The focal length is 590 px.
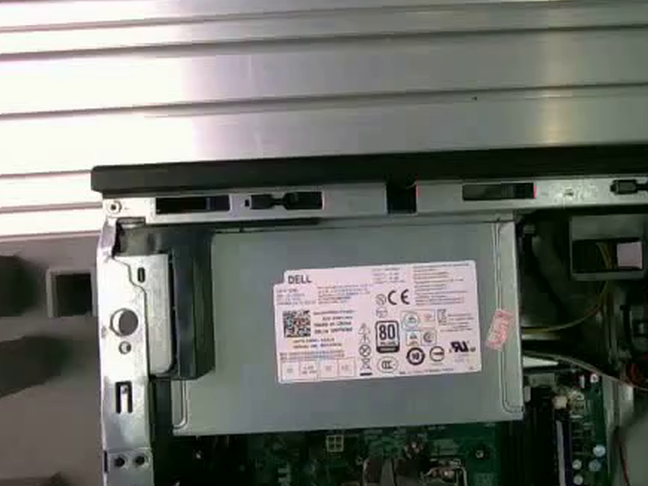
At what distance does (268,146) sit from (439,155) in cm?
19.2

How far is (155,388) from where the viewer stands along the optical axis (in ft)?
0.708

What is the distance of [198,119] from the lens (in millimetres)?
388

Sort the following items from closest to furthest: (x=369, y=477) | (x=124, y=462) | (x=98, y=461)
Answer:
1. (x=124, y=462)
2. (x=369, y=477)
3. (x=98, y=461)

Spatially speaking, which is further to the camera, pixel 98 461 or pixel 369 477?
pixel 98 461

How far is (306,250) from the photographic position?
0.223 meters

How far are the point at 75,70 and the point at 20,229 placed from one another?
0.109 metres

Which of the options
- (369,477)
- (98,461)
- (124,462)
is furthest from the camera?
(98,461)

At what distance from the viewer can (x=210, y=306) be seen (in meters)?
0.221

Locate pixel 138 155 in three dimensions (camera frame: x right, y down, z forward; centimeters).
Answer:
(-11.9, -5.7, 38.8)

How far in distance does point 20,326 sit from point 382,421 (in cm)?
26.7

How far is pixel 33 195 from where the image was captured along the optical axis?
15.35 inches

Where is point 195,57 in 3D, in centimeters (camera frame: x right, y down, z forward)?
(-8.3, -12.1, 39.0)

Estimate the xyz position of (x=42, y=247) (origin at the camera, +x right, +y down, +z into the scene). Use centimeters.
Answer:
(-17.9, 0.3, 38.3)

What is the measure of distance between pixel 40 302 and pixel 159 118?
13.9 cm

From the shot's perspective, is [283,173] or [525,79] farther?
[525,79]

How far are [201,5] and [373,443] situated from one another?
0.302 metres

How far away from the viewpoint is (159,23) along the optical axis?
0.391 metres

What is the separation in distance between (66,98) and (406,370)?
29.8 centimetres

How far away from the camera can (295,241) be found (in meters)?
0.223

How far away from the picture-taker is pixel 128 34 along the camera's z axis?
15.42 inches

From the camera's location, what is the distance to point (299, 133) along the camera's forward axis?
385 millimetres

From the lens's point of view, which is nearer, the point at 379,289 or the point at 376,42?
the point at 379,289
